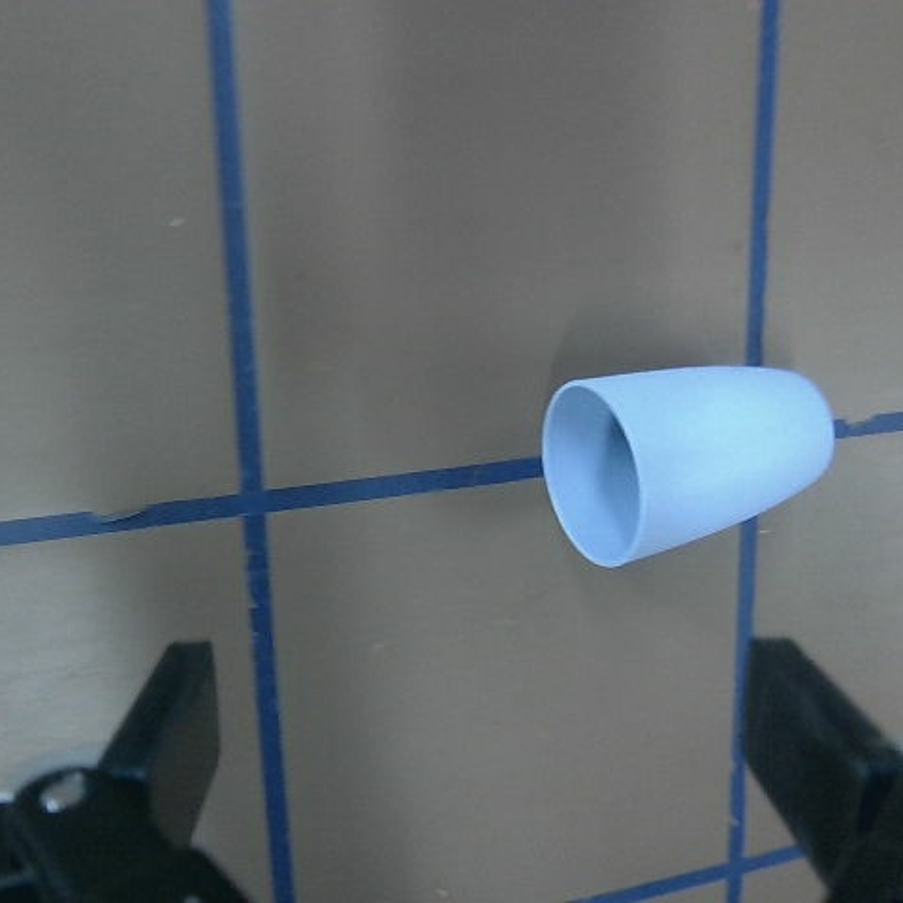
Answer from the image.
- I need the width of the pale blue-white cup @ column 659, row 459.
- 7.0 centimeters or so.
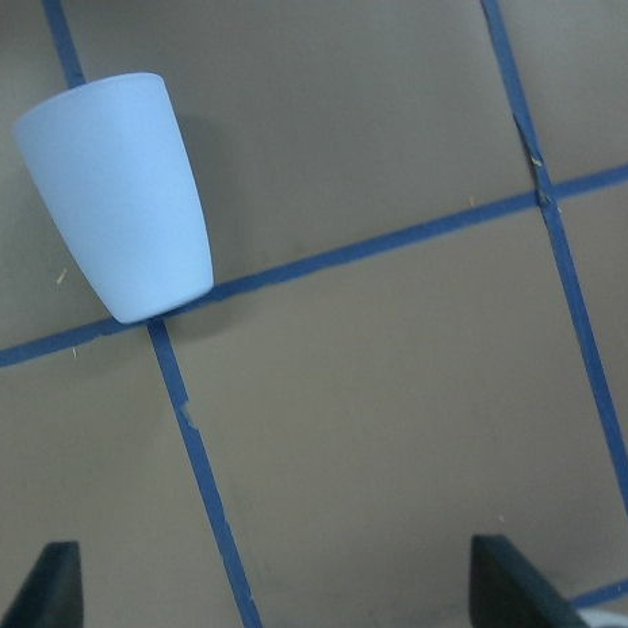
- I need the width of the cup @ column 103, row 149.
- 6.8 centimeters or so.
